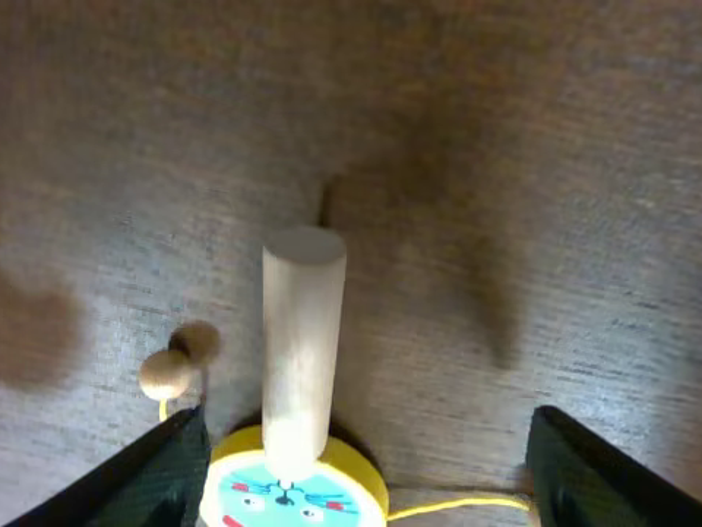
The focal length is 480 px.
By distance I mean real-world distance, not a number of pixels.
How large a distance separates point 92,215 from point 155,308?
25 mm

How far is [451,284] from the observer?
0.323 ft

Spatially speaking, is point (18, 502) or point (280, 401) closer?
point (280, 401)

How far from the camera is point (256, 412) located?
12.3 cm

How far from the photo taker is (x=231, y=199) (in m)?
0.101

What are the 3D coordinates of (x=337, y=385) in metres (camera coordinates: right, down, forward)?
(-0.003, 0.030, 0.115)

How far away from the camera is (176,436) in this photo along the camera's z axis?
0.268 ft

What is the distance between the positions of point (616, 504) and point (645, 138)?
6.0cm

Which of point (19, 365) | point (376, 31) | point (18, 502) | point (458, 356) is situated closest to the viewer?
point (376, 31)

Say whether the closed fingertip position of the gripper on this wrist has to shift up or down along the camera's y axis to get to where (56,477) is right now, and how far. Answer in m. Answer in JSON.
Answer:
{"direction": "down", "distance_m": 0.032}

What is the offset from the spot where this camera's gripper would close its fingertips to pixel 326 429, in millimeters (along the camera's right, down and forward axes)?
(-9, 5, 15)

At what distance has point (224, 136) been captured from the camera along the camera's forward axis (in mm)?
96

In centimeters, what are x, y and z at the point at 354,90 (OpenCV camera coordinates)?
(0.1, -3.2, 8.7)

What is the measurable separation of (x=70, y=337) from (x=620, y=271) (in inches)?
5.14

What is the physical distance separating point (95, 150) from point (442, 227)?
0.075 m

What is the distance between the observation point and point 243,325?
11.3 centimetres

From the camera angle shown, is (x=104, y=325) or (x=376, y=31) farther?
(x=104, y=325)

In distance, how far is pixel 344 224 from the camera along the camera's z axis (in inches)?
3.84

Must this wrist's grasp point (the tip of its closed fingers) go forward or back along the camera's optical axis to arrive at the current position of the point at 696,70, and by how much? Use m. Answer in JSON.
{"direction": "back", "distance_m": 0.020}

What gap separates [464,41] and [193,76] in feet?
0.167

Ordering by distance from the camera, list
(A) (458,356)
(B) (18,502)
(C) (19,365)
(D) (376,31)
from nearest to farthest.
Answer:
(D) (376,31) → (A) (458,356) → (C) (19,365) → (B) (18,502)

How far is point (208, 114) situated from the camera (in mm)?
95

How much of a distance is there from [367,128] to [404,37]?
1.7 cm

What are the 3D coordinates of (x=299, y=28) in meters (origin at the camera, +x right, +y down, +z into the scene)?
(-0.009, -0.042, 0.085)

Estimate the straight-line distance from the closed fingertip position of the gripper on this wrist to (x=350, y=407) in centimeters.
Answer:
2.2

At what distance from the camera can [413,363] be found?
108 mm

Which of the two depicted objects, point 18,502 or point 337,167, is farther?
point 18,502
